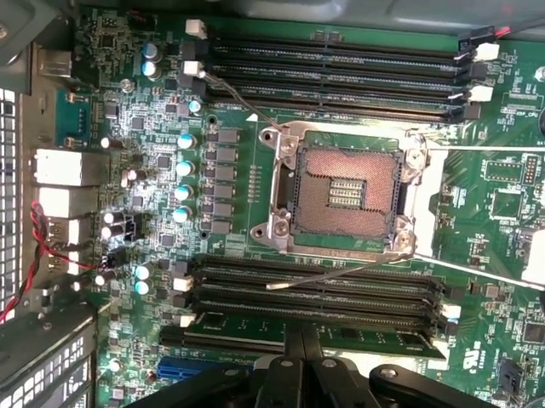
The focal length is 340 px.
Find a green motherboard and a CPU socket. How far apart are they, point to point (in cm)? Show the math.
Green motherboard: at (489, 199), depth ≈ 19.1 cm
CPU socket: at (334, 191), depth ≈ 19.3 cm
Gap in the image plane ≈ 8.9 cm
Depth gap = 19.3 - 19.1 = 0.2 cm
Total distance = √(gap in the image plane² + depth gap²) = √(8.9² + 0.2²) = 8.9 cm
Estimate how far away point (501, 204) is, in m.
0.19
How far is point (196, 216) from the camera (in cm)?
19.9
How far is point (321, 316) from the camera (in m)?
0.20
